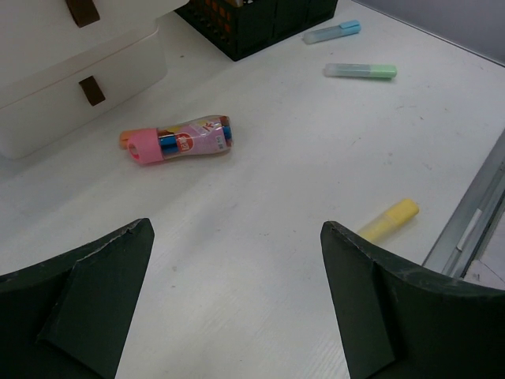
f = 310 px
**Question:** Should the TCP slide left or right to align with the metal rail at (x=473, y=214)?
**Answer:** right

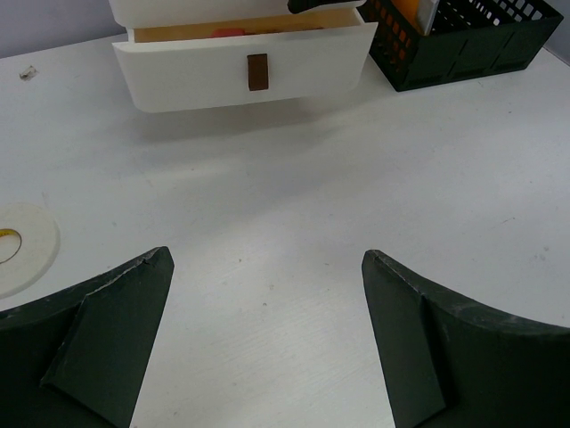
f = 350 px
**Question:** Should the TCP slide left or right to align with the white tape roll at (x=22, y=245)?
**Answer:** left

